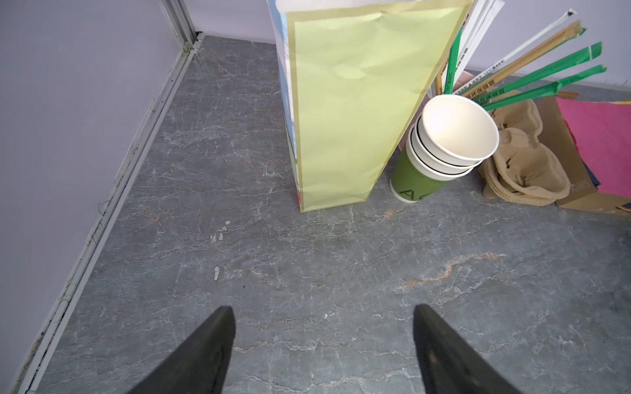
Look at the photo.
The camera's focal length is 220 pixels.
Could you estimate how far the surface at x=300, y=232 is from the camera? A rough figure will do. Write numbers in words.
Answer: Three hundred forty millimetres
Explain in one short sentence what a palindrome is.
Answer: A palindrome is a word or phrase that reads the same forwards and backwards.
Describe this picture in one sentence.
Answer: Two dark gripper fingertips hover over a grey, stone-patterned surface with an upright pale yellow-green panel, a stack of paper cups, wrapped sticks or straws, and a moulded cardboard cup carrier at the back.
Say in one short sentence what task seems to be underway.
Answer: A gripper seems to be getting ready to handle cafe-style supplies on a grey surface.
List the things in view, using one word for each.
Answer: cups, straws, carrier, panel, box, surface, wall, gripper
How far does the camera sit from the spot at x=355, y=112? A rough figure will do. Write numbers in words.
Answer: One hundred eighty-two millimetres
